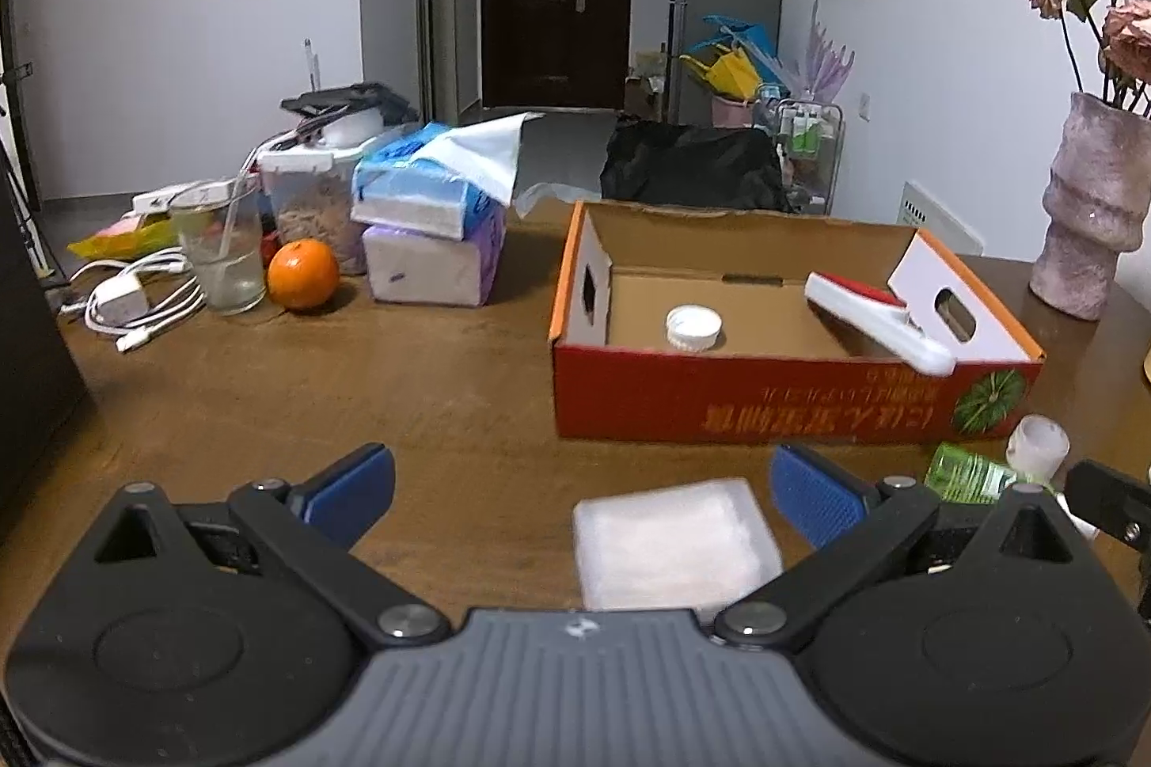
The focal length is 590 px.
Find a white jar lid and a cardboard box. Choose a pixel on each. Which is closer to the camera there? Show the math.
White jar lid: at (695, 329), depth ≈ 43.0 cm
Cardboard box: at (787, 373), depth ≈ 31.1 cm
Compare the depths: 31.1 < 43.0
Closer: cardboard box
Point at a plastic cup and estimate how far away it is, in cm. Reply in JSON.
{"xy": [215, 218], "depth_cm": 41.9}
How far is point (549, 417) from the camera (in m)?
0.365
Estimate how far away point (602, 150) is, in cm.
348.7
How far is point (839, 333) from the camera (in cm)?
45.4
